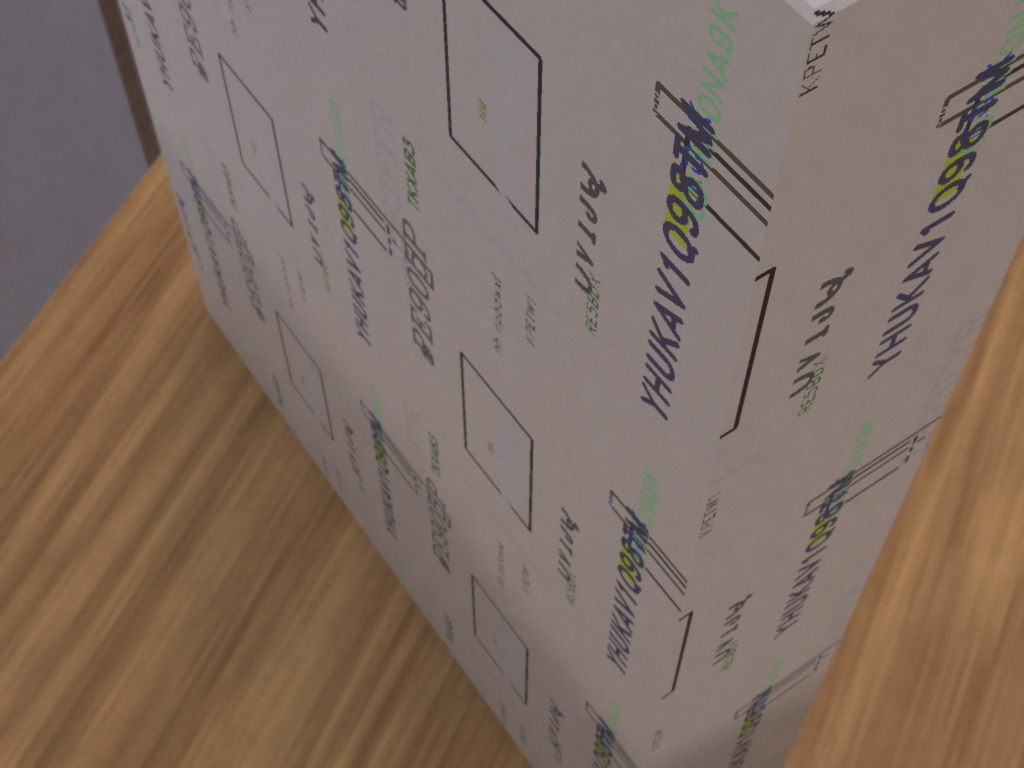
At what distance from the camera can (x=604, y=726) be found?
11.74 inches

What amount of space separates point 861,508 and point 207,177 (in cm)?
18.6

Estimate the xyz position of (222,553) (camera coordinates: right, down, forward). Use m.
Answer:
(-0.078, 0.046, 0.409)

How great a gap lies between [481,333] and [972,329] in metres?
0.08

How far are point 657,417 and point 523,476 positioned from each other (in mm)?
67

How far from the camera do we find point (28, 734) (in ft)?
1.25

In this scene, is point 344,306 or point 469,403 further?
point 344,306

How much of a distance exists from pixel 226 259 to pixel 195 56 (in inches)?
3.32

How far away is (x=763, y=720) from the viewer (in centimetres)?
32.0

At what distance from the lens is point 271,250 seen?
13.43 inches

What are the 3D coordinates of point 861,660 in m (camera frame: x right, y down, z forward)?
(0.091, 0.072, 0.392)

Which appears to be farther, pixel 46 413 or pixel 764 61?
pixel 46 413

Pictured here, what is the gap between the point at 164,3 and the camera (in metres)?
0.31

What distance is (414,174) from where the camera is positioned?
0.23 m

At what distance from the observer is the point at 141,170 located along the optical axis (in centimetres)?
104.9

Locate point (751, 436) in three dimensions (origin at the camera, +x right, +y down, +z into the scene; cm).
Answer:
(3.0, 0.7, 19.2)

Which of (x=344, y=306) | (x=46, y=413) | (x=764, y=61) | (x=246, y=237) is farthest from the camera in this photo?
(x=46, y=413)

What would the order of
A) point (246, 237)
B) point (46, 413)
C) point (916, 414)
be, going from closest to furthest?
point (916, 414) → point (246, 237) → point (46, 413)

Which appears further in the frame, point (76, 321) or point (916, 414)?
point (76, 321)

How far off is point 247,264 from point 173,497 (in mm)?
82

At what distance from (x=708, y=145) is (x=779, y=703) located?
0.19 metres

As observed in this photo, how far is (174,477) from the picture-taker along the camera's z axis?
0.42 m

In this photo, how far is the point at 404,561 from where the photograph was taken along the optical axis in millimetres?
385
